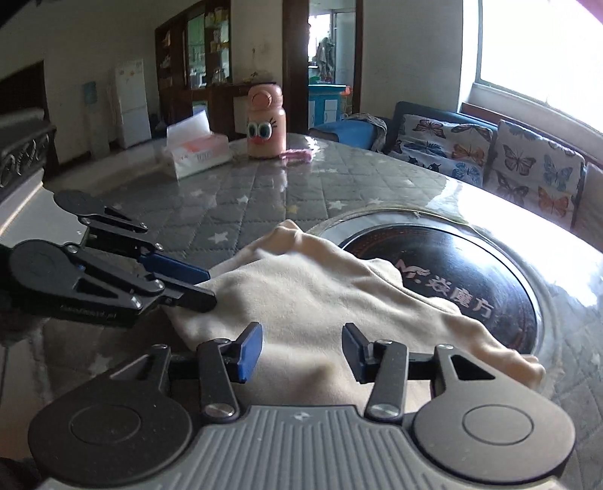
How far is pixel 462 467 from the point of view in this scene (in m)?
0.04

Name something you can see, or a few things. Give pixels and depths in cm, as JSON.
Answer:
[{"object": "pink owl-faced bottle", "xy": [265, 120], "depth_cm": 49.1}, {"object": "tissue box", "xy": [196, 149], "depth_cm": 46.4}]

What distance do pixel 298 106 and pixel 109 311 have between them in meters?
2.90

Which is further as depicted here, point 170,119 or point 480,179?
point 170,119

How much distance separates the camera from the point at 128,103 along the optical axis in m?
3.20

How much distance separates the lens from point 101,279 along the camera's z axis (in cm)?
13.3

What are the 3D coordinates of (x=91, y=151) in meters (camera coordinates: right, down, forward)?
(-3.411, -1.780, 3.323)

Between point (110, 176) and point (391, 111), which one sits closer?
point (391, 111)

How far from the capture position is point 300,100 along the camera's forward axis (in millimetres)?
2513

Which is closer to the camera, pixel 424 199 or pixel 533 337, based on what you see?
pixel 533 337

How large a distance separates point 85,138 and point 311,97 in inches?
142.23

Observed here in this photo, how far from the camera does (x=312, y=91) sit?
2.85m

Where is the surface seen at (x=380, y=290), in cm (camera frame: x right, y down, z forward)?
(6.3, 2.3, 21.7)

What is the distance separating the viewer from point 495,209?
39.6 centimetres

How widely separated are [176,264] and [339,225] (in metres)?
0.20

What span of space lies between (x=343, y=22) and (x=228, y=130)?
2.49 metres

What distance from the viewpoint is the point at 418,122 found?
153.4 cm

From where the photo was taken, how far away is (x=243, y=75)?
2.57 m
